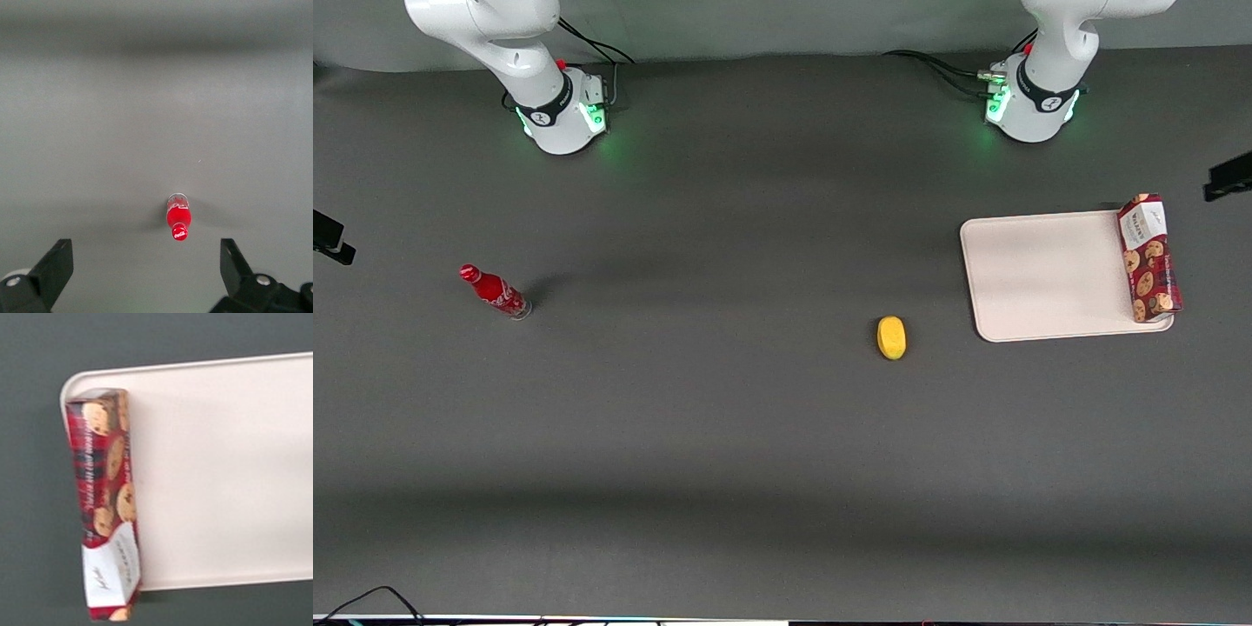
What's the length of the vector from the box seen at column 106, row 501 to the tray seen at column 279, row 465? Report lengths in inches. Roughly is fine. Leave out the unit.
8

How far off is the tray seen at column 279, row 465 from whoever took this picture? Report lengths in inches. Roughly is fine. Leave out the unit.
23

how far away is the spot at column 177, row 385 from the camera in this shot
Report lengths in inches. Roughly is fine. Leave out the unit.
22

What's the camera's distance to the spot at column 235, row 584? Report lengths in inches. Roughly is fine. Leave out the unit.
25

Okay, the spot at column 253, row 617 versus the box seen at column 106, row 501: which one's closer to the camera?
box seen at column 106, row 501

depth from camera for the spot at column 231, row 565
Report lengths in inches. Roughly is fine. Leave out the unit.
24

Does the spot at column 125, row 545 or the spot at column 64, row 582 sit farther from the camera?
spot at column 64, row 582

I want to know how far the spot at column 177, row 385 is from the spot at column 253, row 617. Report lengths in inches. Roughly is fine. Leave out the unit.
12

